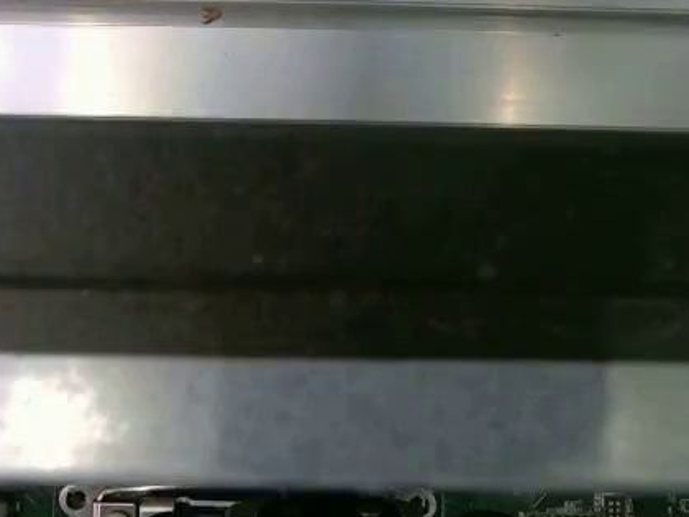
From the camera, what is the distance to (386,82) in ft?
0.720

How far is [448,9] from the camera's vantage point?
0.221 meters

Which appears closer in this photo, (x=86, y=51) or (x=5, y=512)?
(x=5, y=512)

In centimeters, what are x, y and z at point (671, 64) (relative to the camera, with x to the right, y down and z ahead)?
(11.2, -6.7, 23.1)

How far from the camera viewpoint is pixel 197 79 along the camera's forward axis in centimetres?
21.2

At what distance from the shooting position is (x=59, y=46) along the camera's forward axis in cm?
20.5

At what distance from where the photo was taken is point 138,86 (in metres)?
0.209

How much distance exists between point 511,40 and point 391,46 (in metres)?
0.041

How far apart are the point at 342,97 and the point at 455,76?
0.129ft

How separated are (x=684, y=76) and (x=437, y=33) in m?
0.086

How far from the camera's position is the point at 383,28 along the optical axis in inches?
8.62

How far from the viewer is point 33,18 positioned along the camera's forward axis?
203 mm

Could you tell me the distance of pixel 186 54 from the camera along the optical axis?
21.1 centimetres

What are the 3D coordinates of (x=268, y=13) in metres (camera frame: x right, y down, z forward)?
(-0.026, -0.082, 0.214)

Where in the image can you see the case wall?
[278,228]

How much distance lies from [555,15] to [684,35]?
45mm
